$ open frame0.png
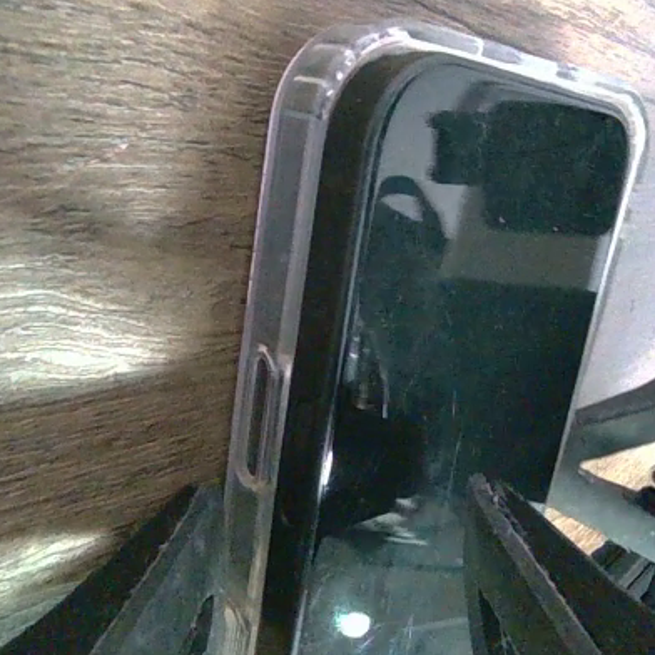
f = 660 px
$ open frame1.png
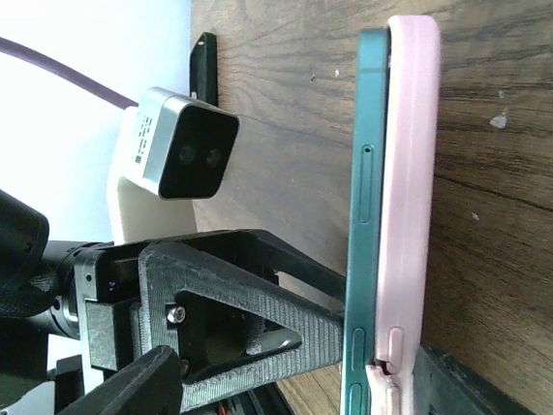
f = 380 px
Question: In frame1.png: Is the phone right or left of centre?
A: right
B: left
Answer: A

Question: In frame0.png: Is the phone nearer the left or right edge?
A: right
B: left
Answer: A

